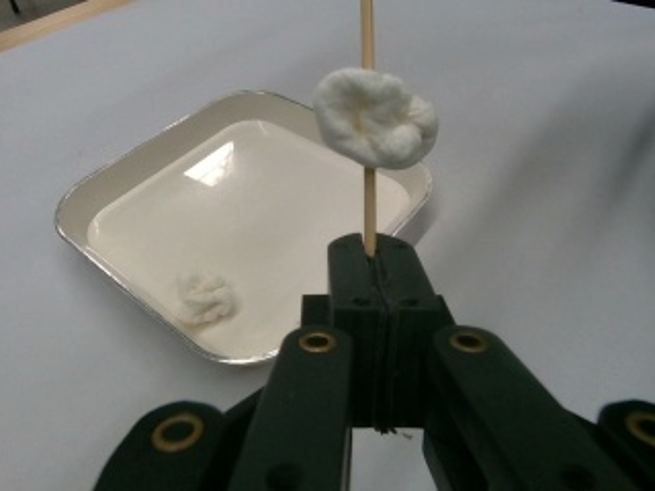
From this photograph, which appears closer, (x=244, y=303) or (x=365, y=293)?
(x=365, y=293)

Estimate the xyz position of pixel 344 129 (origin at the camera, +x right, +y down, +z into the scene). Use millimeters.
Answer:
(4, -25, 98)

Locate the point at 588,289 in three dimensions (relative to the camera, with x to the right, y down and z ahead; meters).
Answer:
(0.120, 0.020, 0.205)

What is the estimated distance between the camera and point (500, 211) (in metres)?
0.239

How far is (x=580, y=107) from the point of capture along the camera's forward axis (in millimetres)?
301

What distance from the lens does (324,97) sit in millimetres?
97

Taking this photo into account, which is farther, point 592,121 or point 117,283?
point 592,121

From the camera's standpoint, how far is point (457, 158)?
0.881 feet

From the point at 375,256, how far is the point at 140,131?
238 millimetres

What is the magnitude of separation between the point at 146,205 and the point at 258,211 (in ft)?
0.206

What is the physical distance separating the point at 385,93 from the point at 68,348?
17.3 cm

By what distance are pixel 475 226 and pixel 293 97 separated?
161 mm

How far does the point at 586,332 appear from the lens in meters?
0.191

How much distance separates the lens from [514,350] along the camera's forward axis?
0.186 m

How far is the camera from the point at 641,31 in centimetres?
36.8

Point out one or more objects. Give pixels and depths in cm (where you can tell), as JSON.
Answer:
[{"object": "white marshmallow", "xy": [375, 117], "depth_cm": 9.7}, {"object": "thin wooden skewer", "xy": [371, 207]}, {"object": "metal tray", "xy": [111, 185], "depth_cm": 24.0}]

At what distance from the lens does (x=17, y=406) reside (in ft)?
0.567

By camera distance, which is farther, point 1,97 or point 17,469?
point 1,97
